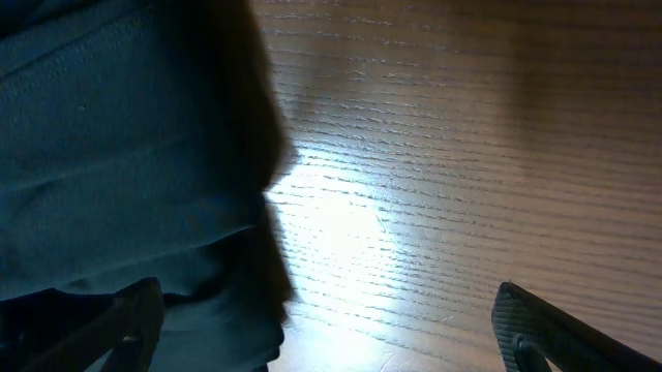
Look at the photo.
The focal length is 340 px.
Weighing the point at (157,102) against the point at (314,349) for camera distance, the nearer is the point at (157,102).
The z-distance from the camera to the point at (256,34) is 130 mm.
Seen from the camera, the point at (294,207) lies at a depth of 158 mm.
